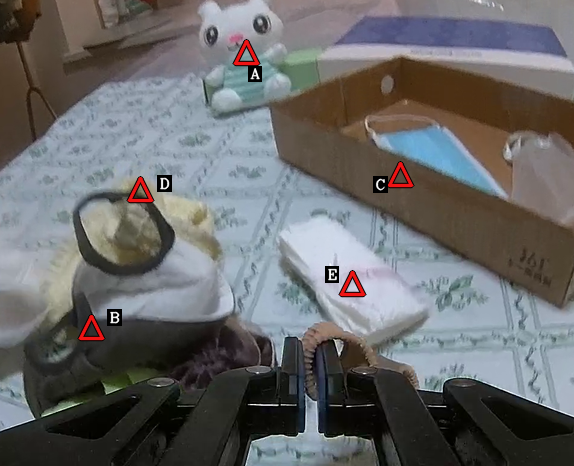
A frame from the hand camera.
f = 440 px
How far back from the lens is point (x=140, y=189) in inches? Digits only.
12.4
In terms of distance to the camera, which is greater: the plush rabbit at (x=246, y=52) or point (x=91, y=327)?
plush rabbit at (x=246, y=52)
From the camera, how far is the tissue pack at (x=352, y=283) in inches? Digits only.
11.7
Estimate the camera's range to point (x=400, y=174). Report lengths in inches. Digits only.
13.5
